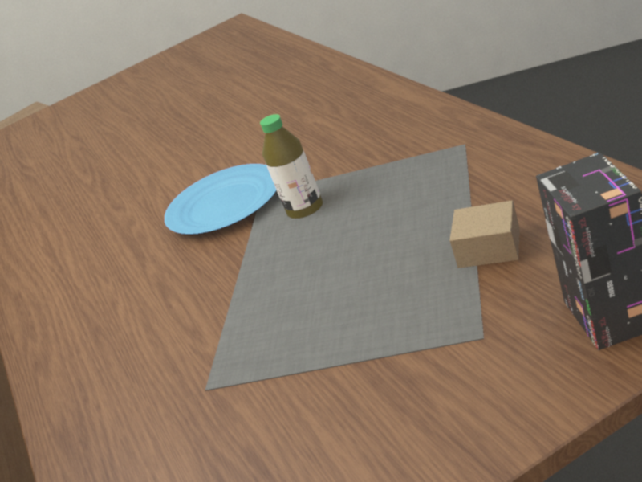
(1) The plate located at (220, 199) and pixel (568, 4): distance? Measure in cm. Answer in JSON.
Solution: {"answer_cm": 252}
(2) Say the depth of the bottle located at (290, 169). Measure in cm. Answer in JSON.
Solution: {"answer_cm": 125}
(3) Between the box located at (596, 246) and pixel (178, 255), how far is it? Measure in cm. Answer in JSON.
Solution: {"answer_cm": 70}
(4) Could you estimate how far the plate located at (220, 199) is from the camera? Measure in cm. Answer in JSON.
Solution: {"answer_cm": 142}
(5) How big is the depth gap between pixel (568, 4) and the box located at (596, 246)? Measure in cm. Answer in JSON.
Solution: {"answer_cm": 267}
